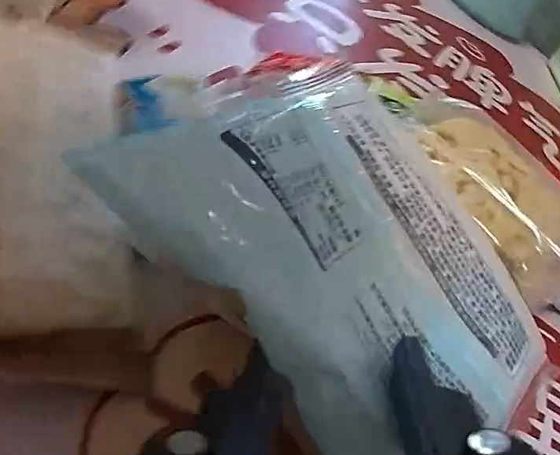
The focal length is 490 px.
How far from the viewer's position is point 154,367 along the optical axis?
0.438ft

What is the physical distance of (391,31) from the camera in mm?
353

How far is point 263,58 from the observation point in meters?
0.26

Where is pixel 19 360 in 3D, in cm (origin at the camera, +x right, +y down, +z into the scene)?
(-6.6, 3.3, 10.5)

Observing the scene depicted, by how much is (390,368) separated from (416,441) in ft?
0.09

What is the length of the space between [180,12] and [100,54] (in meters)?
0.11

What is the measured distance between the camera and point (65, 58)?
0.15 m

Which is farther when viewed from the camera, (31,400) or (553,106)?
(553,106)

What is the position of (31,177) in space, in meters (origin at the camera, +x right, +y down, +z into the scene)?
(-0.071, -0.014, 0.124)

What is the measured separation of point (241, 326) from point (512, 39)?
51.1 cm

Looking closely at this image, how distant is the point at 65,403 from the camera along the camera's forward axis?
0.12 m

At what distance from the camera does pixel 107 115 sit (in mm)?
155

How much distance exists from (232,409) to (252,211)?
47 mm

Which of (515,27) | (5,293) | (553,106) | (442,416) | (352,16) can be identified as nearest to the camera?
(442,416)

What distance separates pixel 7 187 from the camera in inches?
4.62

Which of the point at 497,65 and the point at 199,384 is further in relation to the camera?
the point at 497,65

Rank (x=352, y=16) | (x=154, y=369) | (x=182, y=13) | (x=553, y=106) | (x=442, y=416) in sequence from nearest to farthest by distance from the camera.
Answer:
(x=442, y=416) < (x=154, y=369) < (x=182, y=13) < (x=352, y=16) < (x=553, y=106)

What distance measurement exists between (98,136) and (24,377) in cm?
8.0

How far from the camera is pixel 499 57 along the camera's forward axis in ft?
1.43

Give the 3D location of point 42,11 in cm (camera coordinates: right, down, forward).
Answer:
(-10.7, -9.3, 17.8)

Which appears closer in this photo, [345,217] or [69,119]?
[345,217]

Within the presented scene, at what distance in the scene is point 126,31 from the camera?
0.23 m

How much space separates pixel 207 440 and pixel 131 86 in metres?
0.14
